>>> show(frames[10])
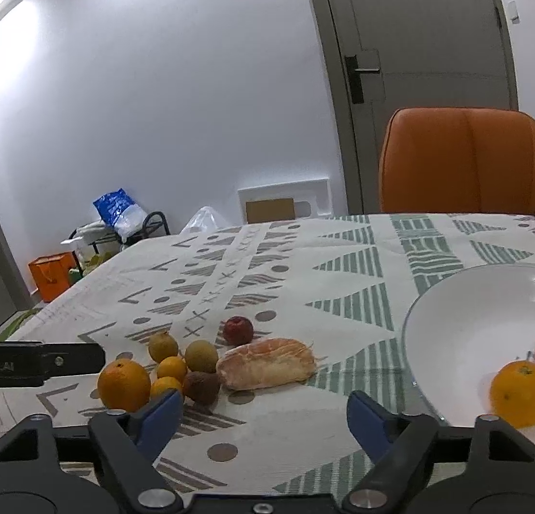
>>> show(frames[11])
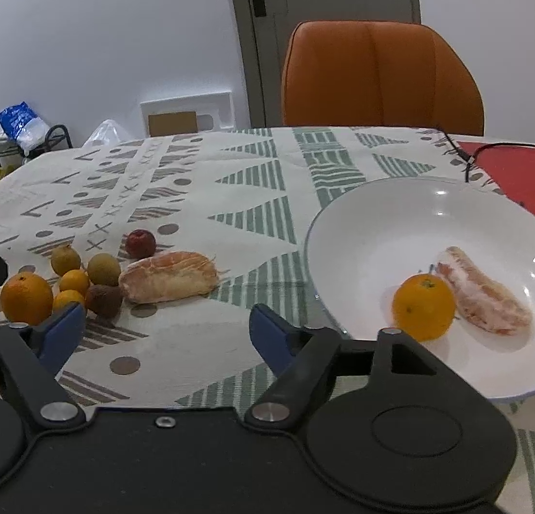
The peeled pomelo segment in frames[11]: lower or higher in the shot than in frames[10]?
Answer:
higher
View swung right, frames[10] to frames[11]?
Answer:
yes
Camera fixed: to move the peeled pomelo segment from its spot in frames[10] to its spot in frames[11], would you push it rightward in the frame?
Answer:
no
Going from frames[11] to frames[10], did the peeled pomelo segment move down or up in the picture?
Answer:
down
